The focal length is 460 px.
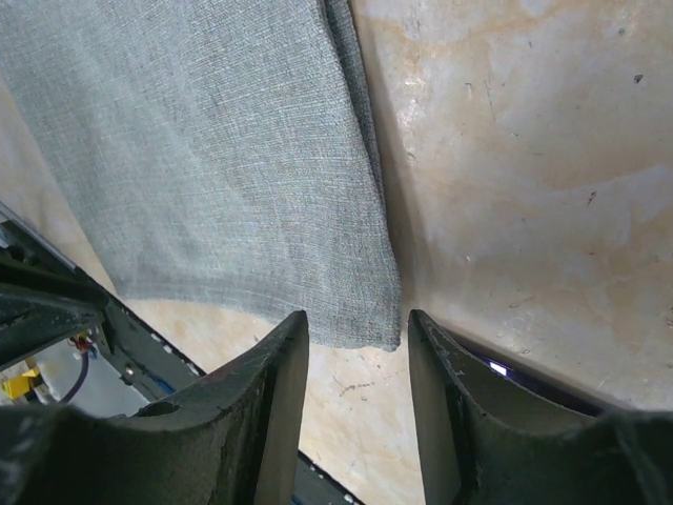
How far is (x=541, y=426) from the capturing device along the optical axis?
0.202ft

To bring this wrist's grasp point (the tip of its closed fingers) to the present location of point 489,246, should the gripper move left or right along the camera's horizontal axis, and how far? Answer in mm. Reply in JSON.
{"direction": "right", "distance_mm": 40}

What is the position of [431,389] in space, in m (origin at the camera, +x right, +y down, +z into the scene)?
(0.020, 0.029, 0.096)

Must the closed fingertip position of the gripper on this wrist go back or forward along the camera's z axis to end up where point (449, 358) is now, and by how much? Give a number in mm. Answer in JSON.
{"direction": "back", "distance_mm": 49}

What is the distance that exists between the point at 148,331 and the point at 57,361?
455mm

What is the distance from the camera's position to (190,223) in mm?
243

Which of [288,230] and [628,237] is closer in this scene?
[628,237]

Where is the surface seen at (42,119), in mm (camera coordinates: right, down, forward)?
(-190, -86, 308)

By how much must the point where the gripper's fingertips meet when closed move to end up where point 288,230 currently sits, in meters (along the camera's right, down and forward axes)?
(-0.027, -0.030, 0.042)

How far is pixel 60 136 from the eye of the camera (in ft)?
0.989

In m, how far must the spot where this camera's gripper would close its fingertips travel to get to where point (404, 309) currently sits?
0.031

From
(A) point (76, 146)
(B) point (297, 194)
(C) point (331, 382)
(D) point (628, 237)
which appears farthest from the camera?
(A) point (76, 146)

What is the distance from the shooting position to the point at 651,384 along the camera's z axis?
12.0cm

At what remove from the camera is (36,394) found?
3.200 feet

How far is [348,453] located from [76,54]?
0.853 ft

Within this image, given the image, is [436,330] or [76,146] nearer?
[436,330]

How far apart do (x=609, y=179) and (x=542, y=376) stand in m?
0.070

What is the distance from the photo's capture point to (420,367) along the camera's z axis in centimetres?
11.5

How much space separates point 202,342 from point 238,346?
0.156ft

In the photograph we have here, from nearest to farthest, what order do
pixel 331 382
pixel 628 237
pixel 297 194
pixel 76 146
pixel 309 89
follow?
pixel 628 237
pixel 309 89
pixel 297 194
pixel 331 382
pixel 76 146

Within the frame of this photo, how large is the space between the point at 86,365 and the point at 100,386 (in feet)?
0.153

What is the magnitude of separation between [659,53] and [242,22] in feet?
0.422

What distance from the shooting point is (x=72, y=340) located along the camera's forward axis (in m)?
0.490

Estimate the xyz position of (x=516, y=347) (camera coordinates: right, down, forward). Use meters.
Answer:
(0.060, 0.032, 0.146)

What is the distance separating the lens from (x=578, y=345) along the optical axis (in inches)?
5.13

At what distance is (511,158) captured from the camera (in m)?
0.120

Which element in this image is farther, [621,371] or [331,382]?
[331,382]
